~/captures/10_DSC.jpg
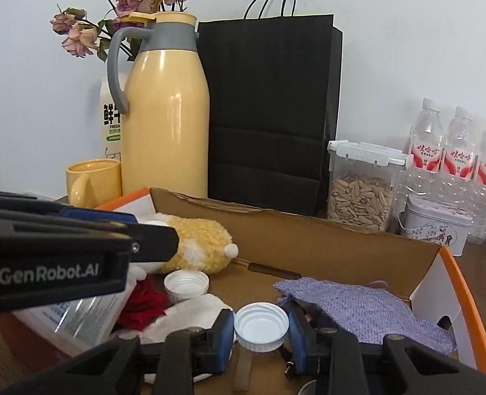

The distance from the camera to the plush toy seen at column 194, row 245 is 27 cm.
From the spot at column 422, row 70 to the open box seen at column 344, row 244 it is 39 cm.
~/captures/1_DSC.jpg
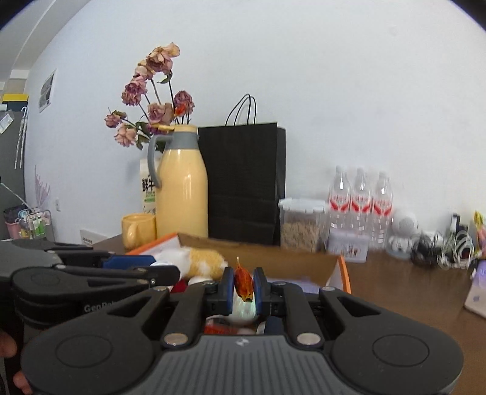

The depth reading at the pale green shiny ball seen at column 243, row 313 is 25 cm.
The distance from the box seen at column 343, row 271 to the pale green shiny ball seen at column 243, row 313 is 16 cm.
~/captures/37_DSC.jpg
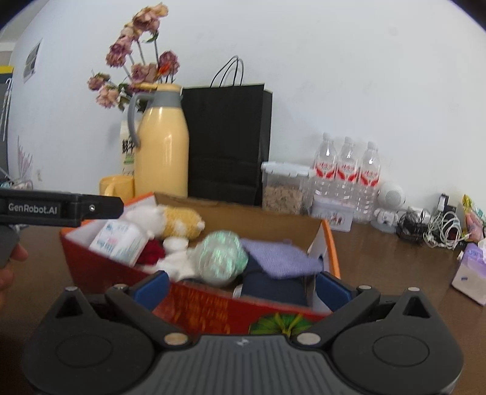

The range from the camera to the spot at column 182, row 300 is 18 cm.
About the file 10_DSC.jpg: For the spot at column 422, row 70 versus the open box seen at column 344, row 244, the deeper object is the spot at column 422, row 70.
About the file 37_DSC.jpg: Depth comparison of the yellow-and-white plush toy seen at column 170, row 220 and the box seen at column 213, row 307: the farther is the yellow-and-white plush toy.
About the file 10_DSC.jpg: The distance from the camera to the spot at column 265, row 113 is 48 cm.
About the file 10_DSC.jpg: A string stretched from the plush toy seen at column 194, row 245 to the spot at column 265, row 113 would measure 28 cm.
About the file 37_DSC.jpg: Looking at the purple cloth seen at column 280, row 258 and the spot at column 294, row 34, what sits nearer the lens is the purple cloth seen at column 280, row 258.
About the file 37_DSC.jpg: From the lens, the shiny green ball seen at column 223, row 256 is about 24 cm away.
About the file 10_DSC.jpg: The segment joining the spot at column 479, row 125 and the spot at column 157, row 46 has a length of 53 cm.
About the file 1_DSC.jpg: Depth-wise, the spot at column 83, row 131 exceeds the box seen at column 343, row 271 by 71 cm.
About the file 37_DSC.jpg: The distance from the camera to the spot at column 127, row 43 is 40 cm.
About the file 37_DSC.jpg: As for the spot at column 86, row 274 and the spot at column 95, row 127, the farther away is the spot at column 95, row 127.
